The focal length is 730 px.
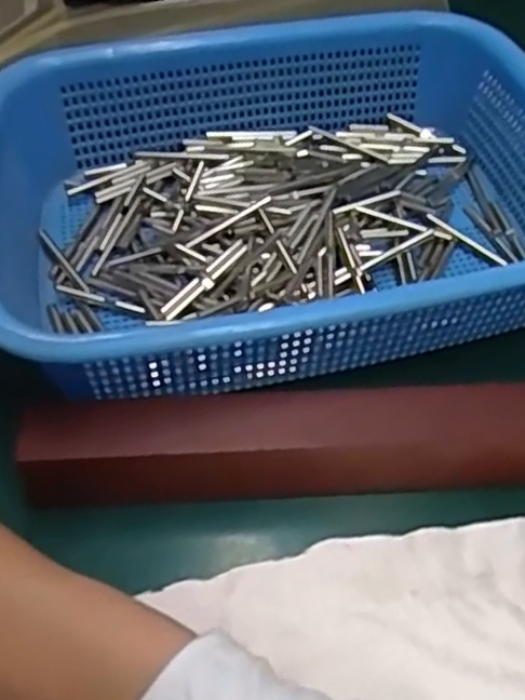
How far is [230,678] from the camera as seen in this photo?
7.36 inches

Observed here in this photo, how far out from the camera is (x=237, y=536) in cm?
29.5

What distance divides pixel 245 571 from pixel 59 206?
22.1 cm

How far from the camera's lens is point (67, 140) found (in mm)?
398

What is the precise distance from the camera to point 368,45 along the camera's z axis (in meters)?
0.39

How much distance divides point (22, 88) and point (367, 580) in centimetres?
28.5

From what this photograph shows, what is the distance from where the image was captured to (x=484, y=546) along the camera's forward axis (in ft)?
0.94

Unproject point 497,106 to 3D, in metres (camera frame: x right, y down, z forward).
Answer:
(0.132, -0.136, 0.389)

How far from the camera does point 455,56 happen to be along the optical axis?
39.6cm

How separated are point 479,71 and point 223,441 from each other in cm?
26.0

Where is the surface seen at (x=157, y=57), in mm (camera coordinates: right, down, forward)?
(-56, -154, 372)

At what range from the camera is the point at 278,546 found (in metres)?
0.29

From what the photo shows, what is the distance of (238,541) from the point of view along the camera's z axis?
11.53 inches

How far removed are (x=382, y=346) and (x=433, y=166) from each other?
0.15m

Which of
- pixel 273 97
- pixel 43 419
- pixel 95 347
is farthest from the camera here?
pixel 273 97

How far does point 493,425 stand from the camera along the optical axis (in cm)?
29.3

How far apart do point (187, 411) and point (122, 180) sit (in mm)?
171

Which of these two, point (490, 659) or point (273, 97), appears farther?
point (273, 97)

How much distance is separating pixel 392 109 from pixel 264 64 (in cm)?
8.9

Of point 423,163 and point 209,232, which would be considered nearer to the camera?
point 209,232

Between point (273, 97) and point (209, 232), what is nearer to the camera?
point (209, 232)

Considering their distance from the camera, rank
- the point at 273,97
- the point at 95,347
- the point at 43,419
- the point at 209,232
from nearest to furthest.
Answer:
the point at 95,347
the point at 43,419
the point at 209,232
the point at 273,97

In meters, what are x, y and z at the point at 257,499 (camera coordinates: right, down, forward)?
(-0.002, 0.060, 0.302)
